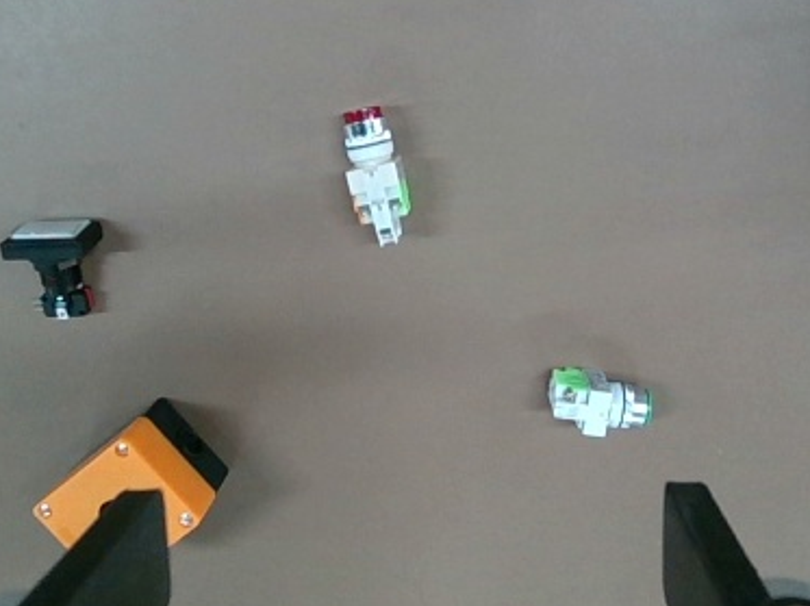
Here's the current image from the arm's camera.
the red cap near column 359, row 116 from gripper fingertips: 0.369 m.
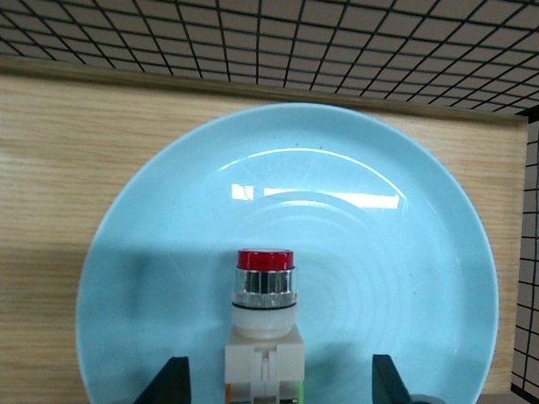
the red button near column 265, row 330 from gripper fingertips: 0.027 m.
